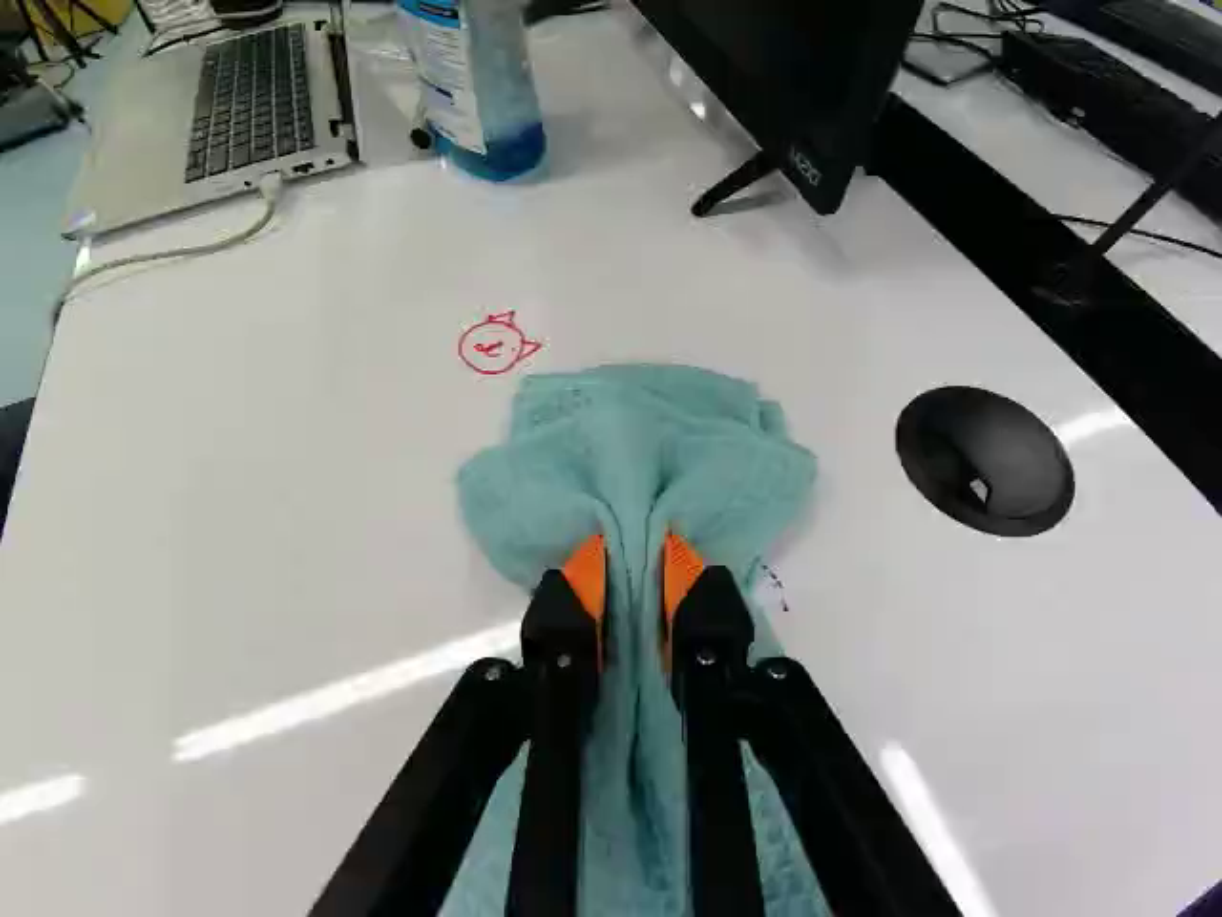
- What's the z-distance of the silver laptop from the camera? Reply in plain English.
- The estimated depth of the silver laptop from the camera is 38.1 cm.
